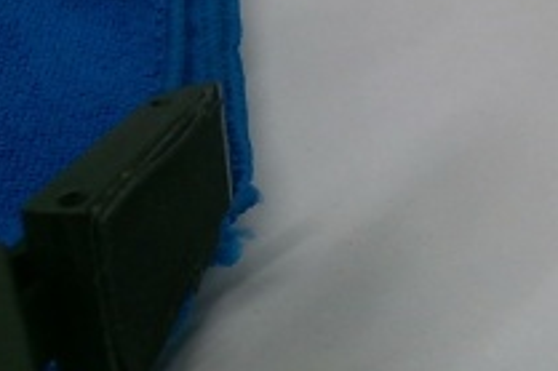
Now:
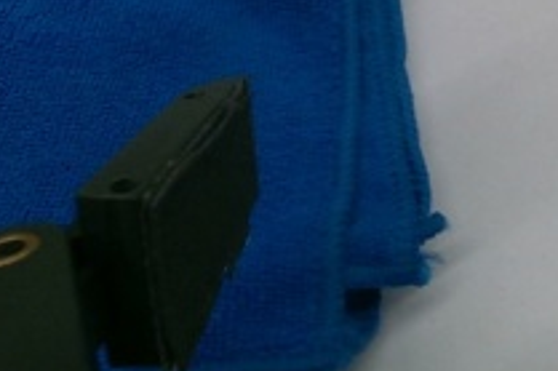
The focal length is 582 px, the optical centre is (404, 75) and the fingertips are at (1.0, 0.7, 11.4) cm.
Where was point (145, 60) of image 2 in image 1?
out of view
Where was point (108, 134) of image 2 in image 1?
out of view
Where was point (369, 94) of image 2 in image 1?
[195, 78]
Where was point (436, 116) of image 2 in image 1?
[276, 101]
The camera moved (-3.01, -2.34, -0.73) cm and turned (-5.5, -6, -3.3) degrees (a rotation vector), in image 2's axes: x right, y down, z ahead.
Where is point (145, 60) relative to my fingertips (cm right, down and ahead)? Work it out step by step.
In image 1: out of view, so can't triangulate
Depth: about 17.6 cm
Right of the camera = (x - centre x) * depth / focal length = (145 - 404) * 17.6 / 582 = -7.8 cm
Down from the camera = (y - centre y) * depth / focal length = (60 - 75) * 17.6 / 582 = -0.5 cm
Offset = (right, down, depth) - fingertips = (-7.8, -0.5, 17.6) - (1.0, 0.7, 11.4) = (-8.8, -1.2, 6.2) cm
Between the fingers? no
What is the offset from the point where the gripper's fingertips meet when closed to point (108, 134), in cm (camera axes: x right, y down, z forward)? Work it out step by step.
In image 1: out of view, so can't triangulate
Depth: about 16.4 cm
Right of the camera = (x - centre x) * depth / focal length = (108 - 404) * 16.4 / 582 = -8.3 cm
Down from the camera = (y - centre y) * depth / focal length = (134 - 75) * 16.4 / 582 = 1.7 cm
Offset = (right, down, depth) - fingertips = (-8.3, 1.7, 16.4) - (1.0, 0.7, 11.4) = (-9.3, 1.0, 5.0) cm
Between the fingers? no
